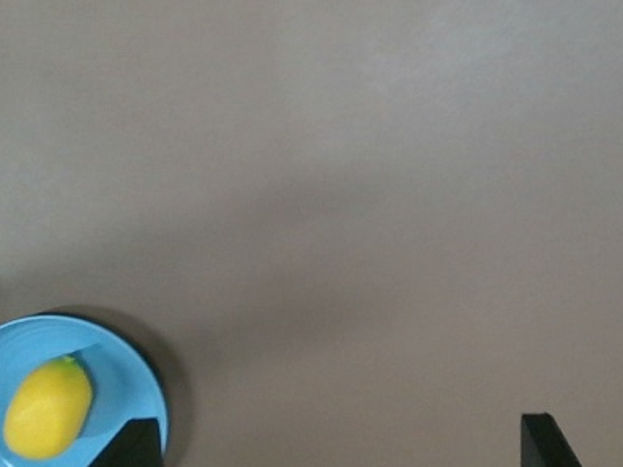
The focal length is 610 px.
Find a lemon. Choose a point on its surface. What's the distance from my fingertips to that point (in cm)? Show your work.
Where the fingertips would meet: at (343, 423), depth: about 16.4 cm
Lemon: at (49, 407), depth: about 49.9 cm
Ahead = object depth - fingertip depth = 49.9 - 16.4 = 33.5 cm
Right of the fingertips: about -26.5 cm
Down from the fingertips: about 11.1 cm
Distance = sqrt(ahead^2 + right^2 + down^2) = sqrt(33.5^2 + (-26.5)^2 + 11.1^2) = 44.1 cm
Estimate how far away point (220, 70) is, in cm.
52.4
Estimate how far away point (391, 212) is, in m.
0.542
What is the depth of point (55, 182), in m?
0.535
